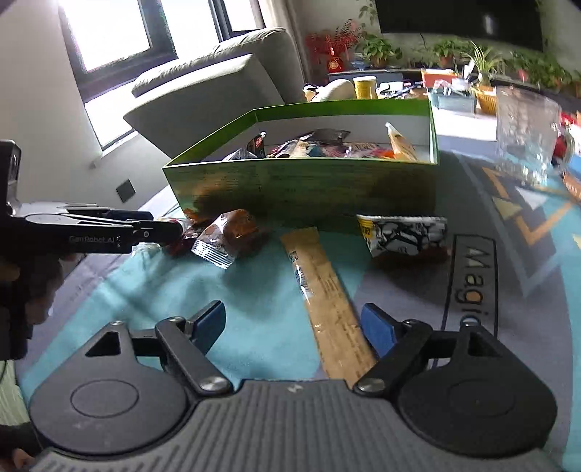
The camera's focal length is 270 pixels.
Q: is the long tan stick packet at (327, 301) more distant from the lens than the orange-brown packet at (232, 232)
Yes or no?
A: No.
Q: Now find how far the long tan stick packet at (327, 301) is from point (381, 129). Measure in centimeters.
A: The distance is about 28 cm.
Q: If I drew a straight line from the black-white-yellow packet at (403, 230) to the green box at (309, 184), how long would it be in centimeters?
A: I'd say 8 cm.
